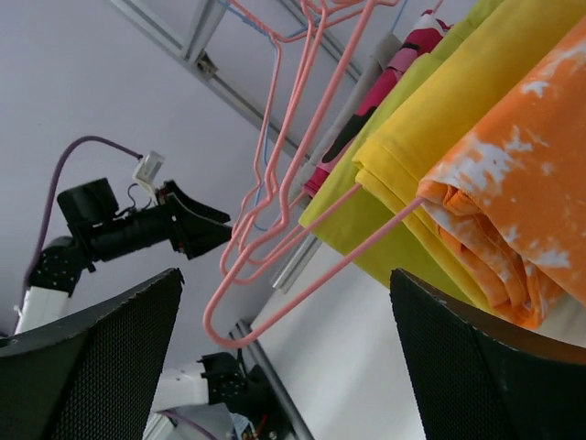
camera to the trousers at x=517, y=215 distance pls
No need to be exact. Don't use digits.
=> Twenty-one centimetres.
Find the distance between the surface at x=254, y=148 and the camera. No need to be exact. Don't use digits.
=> Eighty-eight centimetres.
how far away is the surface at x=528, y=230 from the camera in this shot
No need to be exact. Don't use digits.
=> Twenty-one centimetres.
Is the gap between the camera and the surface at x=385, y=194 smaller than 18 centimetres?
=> No.
